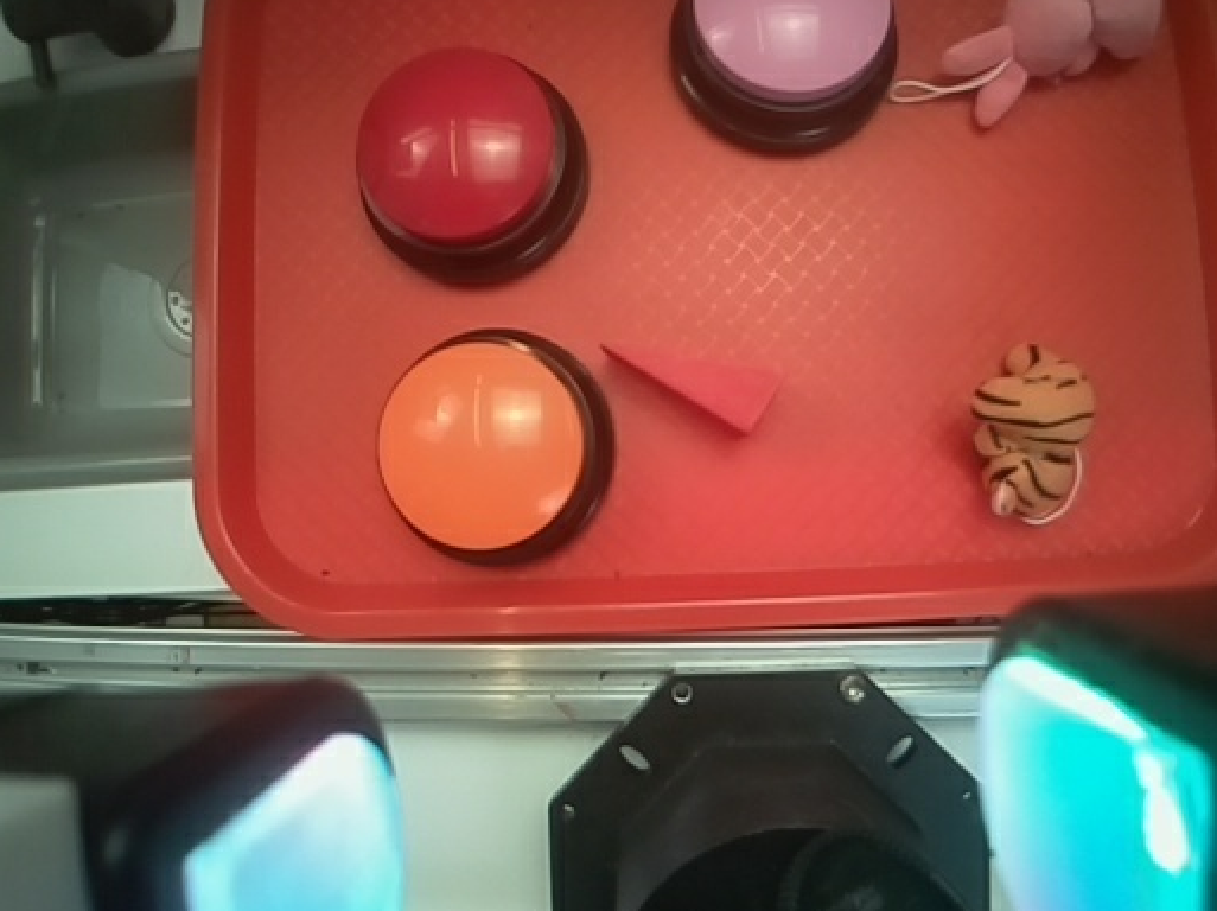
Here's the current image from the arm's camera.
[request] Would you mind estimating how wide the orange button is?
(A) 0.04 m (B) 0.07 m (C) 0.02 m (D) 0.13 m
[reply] B
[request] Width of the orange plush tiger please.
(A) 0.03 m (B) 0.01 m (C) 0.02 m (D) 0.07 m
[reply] A
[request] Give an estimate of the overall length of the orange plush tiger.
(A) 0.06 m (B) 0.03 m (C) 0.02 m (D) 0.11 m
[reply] A
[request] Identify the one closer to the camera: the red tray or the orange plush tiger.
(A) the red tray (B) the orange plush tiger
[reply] B
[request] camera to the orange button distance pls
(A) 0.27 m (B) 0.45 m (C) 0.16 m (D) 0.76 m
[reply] A
